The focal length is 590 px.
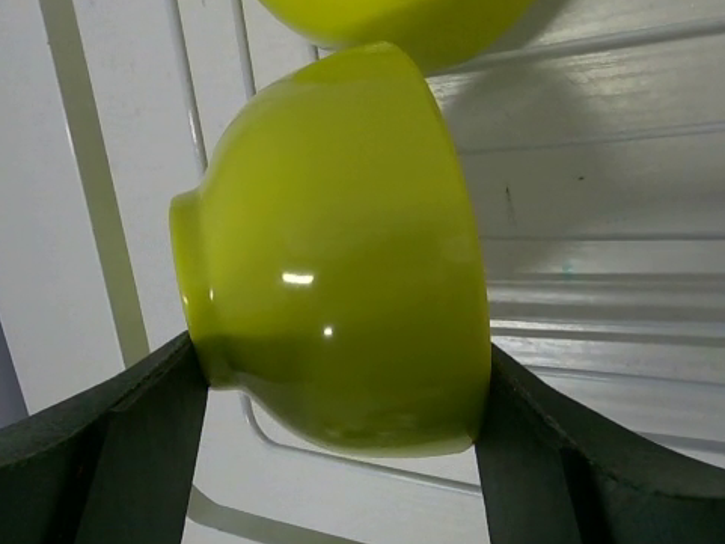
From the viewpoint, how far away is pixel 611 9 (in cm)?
19.2

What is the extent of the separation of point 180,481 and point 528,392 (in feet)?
0.237

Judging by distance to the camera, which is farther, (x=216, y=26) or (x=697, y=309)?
(x=216, y=26)

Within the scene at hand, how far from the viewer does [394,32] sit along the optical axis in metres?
0.171

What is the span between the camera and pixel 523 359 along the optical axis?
240mm

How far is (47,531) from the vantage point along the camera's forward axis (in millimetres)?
72

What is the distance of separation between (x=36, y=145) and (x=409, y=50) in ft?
0.874

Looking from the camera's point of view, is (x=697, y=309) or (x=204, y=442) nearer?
(x=697, y=309)

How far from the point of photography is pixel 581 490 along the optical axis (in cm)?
7.1

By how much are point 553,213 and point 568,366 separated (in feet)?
0.203

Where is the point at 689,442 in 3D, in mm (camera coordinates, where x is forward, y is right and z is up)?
(217, 123, -64)

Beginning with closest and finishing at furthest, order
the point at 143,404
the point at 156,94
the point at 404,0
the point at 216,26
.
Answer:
the point at 143,404 → the point at 404,0 → the point at 216,26 → the point at 156,94

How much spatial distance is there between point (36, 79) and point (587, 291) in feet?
1.027

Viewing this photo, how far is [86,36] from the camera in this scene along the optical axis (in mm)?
306

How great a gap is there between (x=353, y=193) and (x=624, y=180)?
0.131 meters

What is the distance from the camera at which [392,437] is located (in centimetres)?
12.2

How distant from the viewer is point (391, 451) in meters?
0.128

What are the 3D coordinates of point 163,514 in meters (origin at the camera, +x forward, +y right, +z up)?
(0.111, -0.038, -0.046)

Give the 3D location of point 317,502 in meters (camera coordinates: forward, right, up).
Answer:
(0.320, -0.025, -0.126)

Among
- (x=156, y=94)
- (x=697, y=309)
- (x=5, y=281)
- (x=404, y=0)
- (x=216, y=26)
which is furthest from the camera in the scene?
(x=5, y=281)

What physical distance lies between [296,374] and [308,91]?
0.195ft

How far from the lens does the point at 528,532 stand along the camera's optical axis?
0.094 m

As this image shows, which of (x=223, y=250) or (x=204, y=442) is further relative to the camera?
(x=204, y=442)
